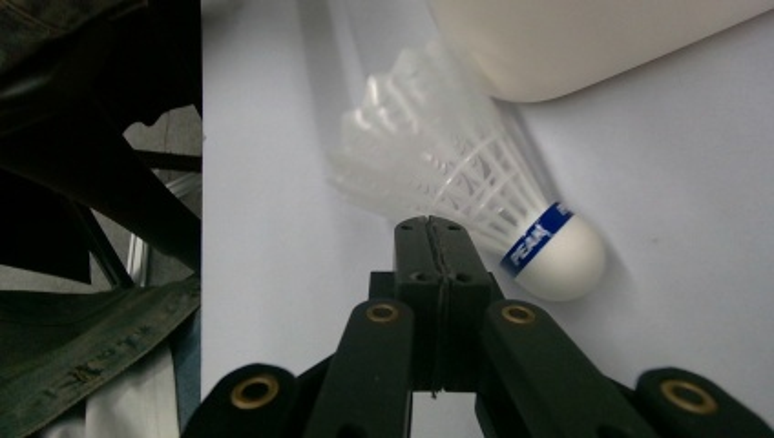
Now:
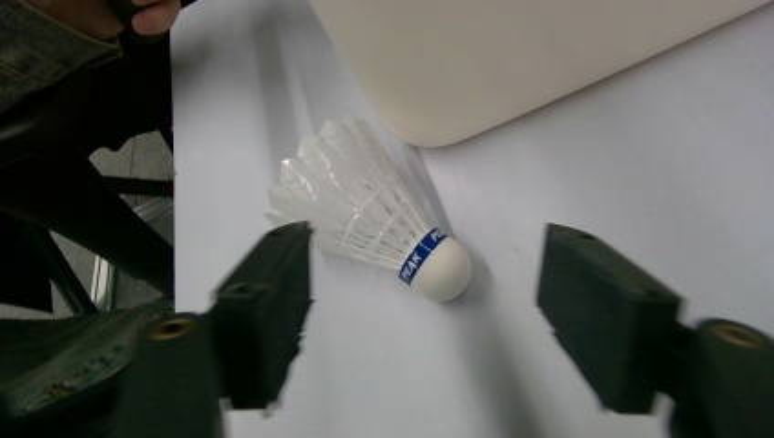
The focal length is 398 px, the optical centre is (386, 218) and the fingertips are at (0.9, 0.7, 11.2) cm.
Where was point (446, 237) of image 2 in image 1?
[572, 216]
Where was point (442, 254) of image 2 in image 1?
[571, 238]
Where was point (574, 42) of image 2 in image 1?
out of view
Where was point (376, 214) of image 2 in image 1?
[475, 178]
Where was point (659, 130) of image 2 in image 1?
out of view
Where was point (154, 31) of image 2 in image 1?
out of view
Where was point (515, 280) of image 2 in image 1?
[658, 282]
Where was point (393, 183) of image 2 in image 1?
[496, 138]
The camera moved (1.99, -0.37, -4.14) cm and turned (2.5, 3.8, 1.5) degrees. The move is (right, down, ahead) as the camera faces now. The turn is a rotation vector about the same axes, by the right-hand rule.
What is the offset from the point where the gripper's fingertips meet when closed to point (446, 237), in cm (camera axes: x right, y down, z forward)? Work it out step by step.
Same point in image 1: (572, 216)
Lens distortion: small
Corrected for the turn = (572, 216) rotated by (-2.5, -3.8, -1.5) degrees = (541, 229)
Shift in x = 541 - 446 = 95 px
Pixels from centre = 541 - 386 = 155 px
Depth = (focal length * move right - pixels from centre * move ahead) / shift = (398 * 1.99 - 155 * (-4.14)) / 95 = (792.02 - (-641.7)) / 95 = 1433.72 / 95 = 15.1 cm
Right of the camera = (x - centre x) * depth / focal length = (446 - 386) * 15.1 / 398 = 2.3 cm
Down from the camera = (y - centre y) * depth / focal length = (237 - 218) * 15.1 / 398 = 0.7 cm
From the fingertips = (right, down, depth) - fingertips = (2.3, 0.7, 15.1) - (0.9, 0.7, 11.2) = (1.4, 0.0, 3.9) cm
Would closing now pinch that exact spot? no
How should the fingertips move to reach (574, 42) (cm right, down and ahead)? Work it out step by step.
Same point in image 1: out of view, so can't triangulate
Depth ≈ 15.4 cm
Right of the camera = (x - centre x) * depth / focal length = (574 - 386) * 15.4 / 398 = 7.3 cm
Down from the camera = (y - centre y) * depth / focal length = (42 - 218) * 15.4 / 398 = -6.8 cm
From the fingertips = (right, down, depth) - fingertips = (7.3, -6.8, 15.4) - (0.9, 0.7, 11.2) = (6.4, -7.5, 4.2) cm
Would closing now pinch that exact spot? no
